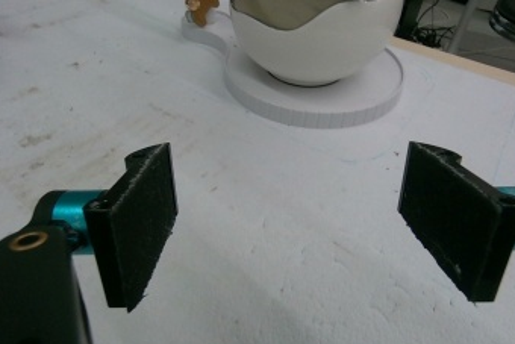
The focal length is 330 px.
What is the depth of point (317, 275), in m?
0.177
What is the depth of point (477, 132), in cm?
26.5
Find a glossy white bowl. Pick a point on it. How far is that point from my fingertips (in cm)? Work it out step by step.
Where the fingertips would meet: pixel (287, 200), depth ~ 11.2 cm
Glossy white bowl: pixel (314, 55), depth ~ 23.6 cm
Forward = object depth - fingertip depth = 23.6 - 11.2 = 12.4 cm
Right of the fingertips ~ 2.9 cm
Down from the fingertips ~ -9.7 cm
Total distance = sqrt(forward**2 + right**2 + down**2) = sqrt(12.4**2 + 2.9**2 + (-9.7)**2) = 16.0 cm
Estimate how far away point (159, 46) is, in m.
0.356
